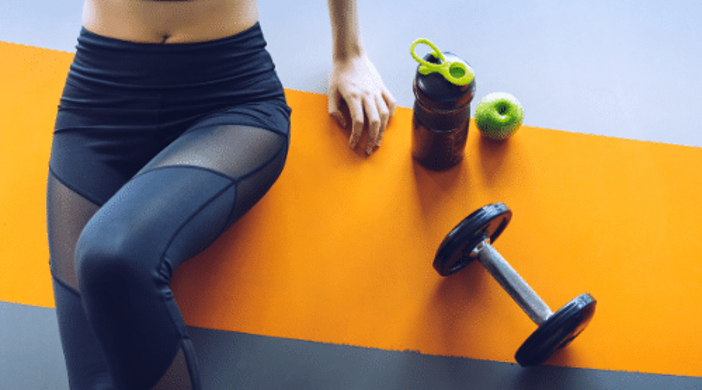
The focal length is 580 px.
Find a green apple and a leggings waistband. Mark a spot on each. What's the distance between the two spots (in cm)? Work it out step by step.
Green apple: at (499, 115), depth ≈ 96.3 cm
Leggings waistband: at (170, 62), depth ≈ 81.0 cm
Offset in the image plane ≈ 50.4 cm
Depth offset = 96.3 - 81.0 = 15.3 cm
Total distance = √(offset in the image plane² + depth offset²) = √(50.4² + 15.3²) = 52.7 cm
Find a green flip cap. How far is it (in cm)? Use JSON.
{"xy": [444, 66], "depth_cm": 79.0}
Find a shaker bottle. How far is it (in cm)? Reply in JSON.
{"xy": [441, 108], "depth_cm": 81.8}
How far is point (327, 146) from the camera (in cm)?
101.4
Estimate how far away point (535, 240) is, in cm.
92.6
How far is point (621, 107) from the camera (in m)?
1.075
